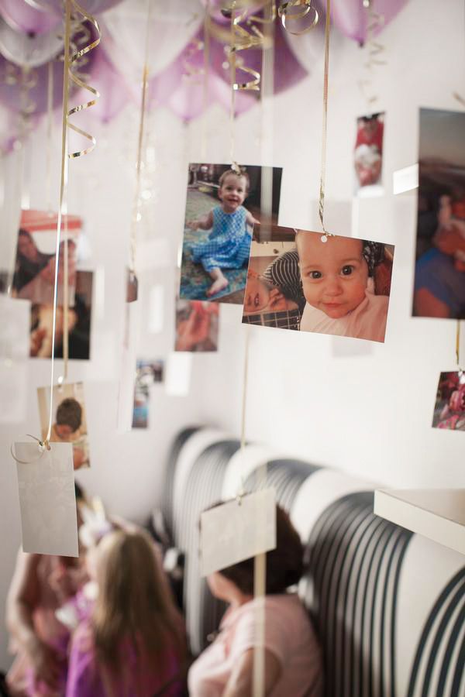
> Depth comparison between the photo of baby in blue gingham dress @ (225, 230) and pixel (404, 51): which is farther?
pixel (404, 51)
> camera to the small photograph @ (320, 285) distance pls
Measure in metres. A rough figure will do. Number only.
0.94
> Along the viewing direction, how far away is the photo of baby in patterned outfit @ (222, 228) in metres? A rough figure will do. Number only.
1.01
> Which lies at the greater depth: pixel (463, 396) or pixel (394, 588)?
pixel (394, 588)
